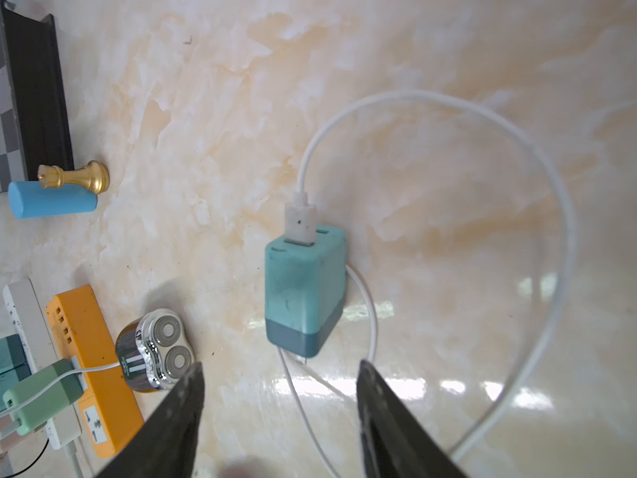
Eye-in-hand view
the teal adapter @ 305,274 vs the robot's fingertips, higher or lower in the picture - higher
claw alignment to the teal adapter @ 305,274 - right: 0.009 metres; up: 0.026 metres
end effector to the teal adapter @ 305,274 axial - 0.024 metres
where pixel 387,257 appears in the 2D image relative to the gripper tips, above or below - above
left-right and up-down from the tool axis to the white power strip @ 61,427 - left: 0.296 metres; down: 0.297 metres
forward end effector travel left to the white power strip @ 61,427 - 0.147 metres
